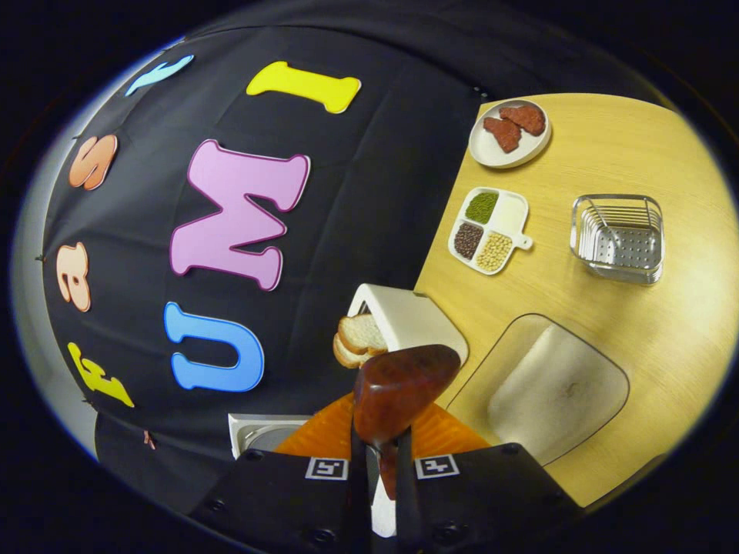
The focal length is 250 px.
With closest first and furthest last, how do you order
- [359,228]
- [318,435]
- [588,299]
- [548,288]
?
[318,435], [588,299], [548,288], [359,228]

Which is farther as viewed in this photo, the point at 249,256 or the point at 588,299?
the point at 249,256

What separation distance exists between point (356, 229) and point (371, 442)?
0.55 metres

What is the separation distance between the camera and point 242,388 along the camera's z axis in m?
0.61

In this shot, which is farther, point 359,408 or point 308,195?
point 308,195

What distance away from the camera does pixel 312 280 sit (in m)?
0.60

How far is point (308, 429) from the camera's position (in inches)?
3.43

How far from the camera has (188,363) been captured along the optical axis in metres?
0.53

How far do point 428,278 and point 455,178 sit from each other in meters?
0.35

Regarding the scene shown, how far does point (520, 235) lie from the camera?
12.13 inches

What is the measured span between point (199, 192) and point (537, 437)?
32.00 inches

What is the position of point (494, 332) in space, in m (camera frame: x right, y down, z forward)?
(0.197, 0.099, 0.343)

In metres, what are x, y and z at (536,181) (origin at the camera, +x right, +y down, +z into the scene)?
(0.261, -0.173, 0.293)

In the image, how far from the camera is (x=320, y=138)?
0.49m

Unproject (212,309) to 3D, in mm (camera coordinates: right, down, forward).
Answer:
(-405, 92, 536)

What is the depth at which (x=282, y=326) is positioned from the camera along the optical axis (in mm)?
611

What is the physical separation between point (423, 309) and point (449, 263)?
0.419 ft

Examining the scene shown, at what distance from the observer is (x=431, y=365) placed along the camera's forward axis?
0.274 ft

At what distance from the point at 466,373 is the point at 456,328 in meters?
0.09

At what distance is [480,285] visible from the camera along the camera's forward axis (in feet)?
1.29

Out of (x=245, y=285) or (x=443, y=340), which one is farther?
(x=245, y=285)

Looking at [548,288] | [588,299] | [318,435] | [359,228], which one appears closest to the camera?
[318,435]

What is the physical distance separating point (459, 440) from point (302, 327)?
1.968ft
